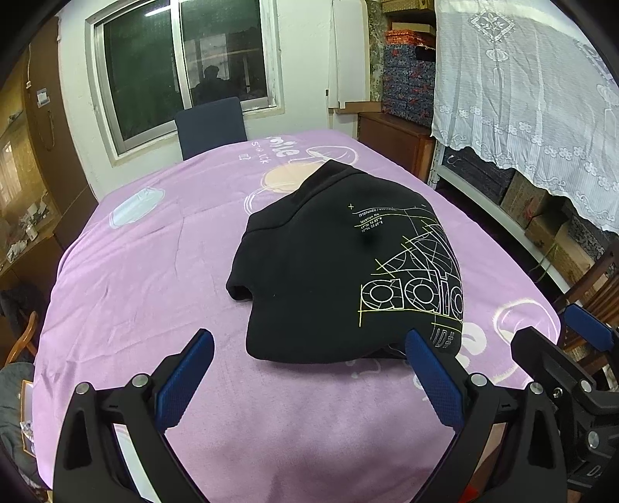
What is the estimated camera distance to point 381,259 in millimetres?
157

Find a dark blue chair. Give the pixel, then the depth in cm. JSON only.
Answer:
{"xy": [211, 126], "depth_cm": 111.7}

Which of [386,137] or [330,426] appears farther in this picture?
[386,137]

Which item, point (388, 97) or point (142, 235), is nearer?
point (142, 235)

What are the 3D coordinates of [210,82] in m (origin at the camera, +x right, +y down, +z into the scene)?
(-0.617, -1.118, 1.064)

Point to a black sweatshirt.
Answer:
(329,267)

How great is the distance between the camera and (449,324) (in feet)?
0.439

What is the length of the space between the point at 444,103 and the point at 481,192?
42.1cm

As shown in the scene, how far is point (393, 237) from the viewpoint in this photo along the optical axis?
6.51 inches

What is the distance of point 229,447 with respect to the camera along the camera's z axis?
138mm

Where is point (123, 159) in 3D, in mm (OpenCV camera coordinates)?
(-1184, -656, 1061)

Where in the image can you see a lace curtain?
(522, 85)

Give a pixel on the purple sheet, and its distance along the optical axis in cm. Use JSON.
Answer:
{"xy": [155, 279], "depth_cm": 27.1}

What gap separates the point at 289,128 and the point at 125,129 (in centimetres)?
113.4

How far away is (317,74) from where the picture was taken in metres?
1.128

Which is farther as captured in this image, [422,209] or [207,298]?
[207,298]

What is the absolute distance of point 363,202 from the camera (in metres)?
0.186

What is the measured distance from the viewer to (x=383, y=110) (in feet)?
4.305

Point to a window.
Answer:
[182, 58]

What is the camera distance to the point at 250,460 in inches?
5.20

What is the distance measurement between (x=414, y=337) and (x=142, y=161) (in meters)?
1.663

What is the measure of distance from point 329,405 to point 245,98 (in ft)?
5.337
